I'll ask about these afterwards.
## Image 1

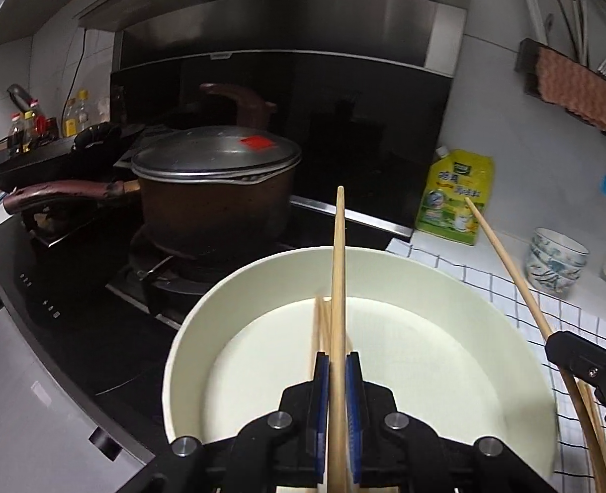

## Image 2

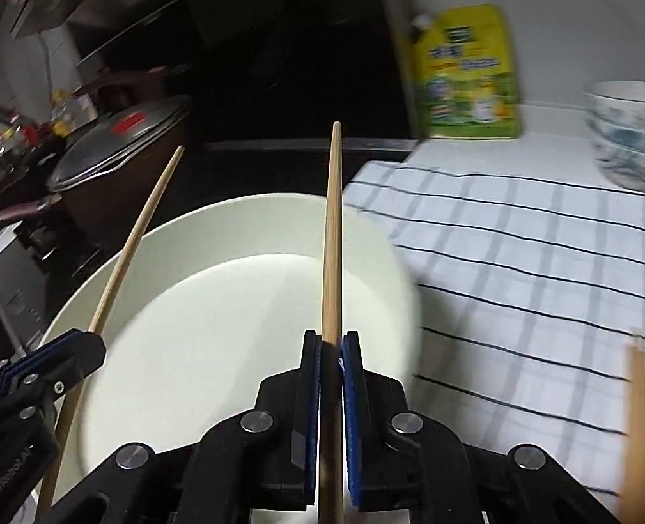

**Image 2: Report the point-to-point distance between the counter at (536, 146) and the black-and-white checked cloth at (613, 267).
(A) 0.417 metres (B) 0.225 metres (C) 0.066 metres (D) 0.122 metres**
(B) 0.225 metres

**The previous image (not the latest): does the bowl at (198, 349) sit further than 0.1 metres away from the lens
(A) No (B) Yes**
(B) Yes

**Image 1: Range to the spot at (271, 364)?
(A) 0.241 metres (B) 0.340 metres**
(A) 0.241 metres

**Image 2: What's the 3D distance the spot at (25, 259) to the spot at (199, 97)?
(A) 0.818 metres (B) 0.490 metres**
(B) 0.490 metres

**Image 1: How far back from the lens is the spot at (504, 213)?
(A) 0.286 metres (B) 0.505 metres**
(B) 0.505 metres

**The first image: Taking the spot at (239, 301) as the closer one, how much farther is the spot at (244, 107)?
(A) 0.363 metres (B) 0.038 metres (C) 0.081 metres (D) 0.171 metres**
(C) 0.081 metres

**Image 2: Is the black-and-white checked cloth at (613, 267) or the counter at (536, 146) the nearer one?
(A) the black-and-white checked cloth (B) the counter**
(A) the black-and-white checked cloth

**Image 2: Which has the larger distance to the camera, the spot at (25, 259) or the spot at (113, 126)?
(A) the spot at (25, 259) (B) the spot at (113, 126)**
(A) the spot at (25, 259)

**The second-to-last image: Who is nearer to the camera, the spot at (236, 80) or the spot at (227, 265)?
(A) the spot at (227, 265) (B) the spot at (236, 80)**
(A) the spot at (227, 265)

